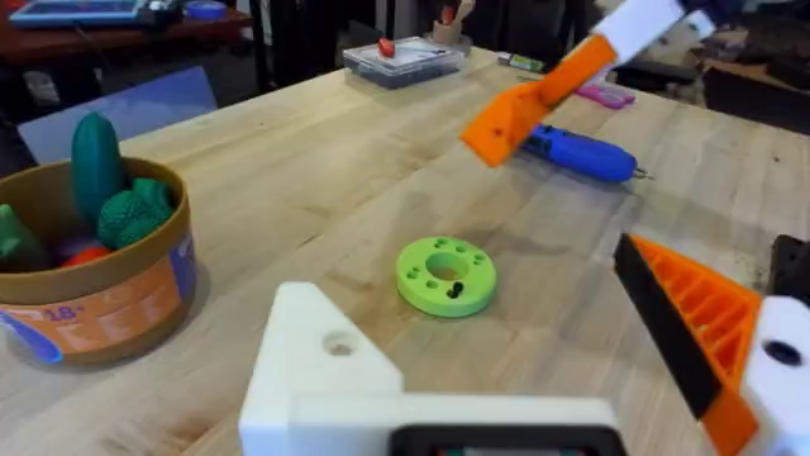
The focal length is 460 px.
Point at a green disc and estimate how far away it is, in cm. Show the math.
Position in the image: (446, 267)
Opposite edges: (396, 277), (495, 277)
Apparent span = 495 - 396 = 99 px
True span ≈ 8.6 cm
Distance from the camera = focal length × true span / apparent span = 460 × 8.6 / 99 = 40.0 cm
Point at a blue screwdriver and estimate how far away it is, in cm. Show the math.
Position in the image: (591, 157)
Opposite edges: (583, 173), (594, 139)
Apparent span = √((594 - 583)² + (173 - 139)²) = 36 px
True span ≈ 4.4 cm
Distance from the camera = focal length × true span / apparent span = 460 × 4.4 / 36 = 56.2 cm
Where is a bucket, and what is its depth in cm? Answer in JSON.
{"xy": [94, 310], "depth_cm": 28.4}
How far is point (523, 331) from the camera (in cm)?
38.0
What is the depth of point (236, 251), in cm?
43.1
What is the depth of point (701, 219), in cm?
53.8
